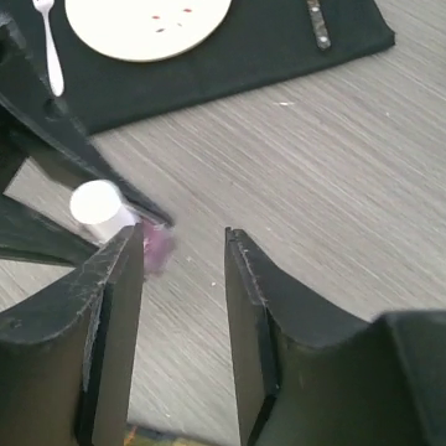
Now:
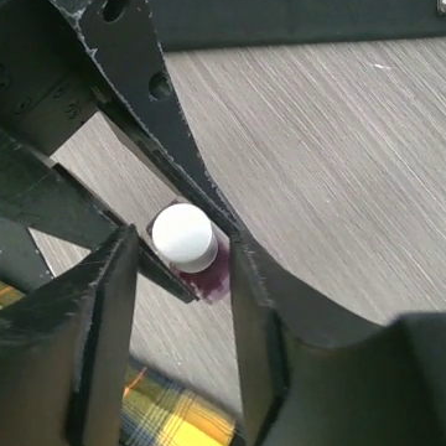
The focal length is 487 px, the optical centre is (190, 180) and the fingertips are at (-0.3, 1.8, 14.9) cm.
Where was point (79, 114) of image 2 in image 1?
[9, 163]
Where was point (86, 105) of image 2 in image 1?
[12, 155]
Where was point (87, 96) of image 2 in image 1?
[10, 147]
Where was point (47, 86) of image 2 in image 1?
out of view
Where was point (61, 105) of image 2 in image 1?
out of view
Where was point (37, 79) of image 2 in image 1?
out of view
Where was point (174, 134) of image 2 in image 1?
[81, 148]
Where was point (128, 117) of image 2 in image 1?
[39, 141]
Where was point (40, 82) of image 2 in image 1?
out of view
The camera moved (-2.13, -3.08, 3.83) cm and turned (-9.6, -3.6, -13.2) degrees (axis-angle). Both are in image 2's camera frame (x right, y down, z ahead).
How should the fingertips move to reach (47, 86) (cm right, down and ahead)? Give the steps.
Match in image 1: out of view, so can't triangulate
Estimated depth ≈ 14.2 cm
Right of the camera = (x - centre x) · depth / focal length = (47 - 190) · 14.2 / 487 = -4.2 cm
Down from the camera = (y - centre y) · depth / focal length = (86 - 180) · 14.2 / 487 = -2.7 cm
Offset = (right, down, depth) - fingertips = (-4.2, -2.7, 14.2) - (-0.3, 1.8, 14.9) = (-3.9, -4.5, -0.7) cm
Would closing now pinch that exact spot? no
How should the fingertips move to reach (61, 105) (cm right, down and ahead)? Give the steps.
Match in image 1: out of view, so can't triangulate
Estimated depth ≈ 16.1 cm
Right of the camera = (x - centre x) · depth / focal length = (61 - 190) · 16.1 / 487 = -4.3 cm
Down from the camera = (y - centre y) · depth / focal length = (105 - 180) · 16.1 / 487 = -2.5 cm
Offset = (right, down, depth) - fingertips = (-4.3, -2.5, 16.1) - (-0.3, 1.8, 14.9) = (-4.0, -4.3, 1.2) cm
Would closing now pinch that exact spot? no
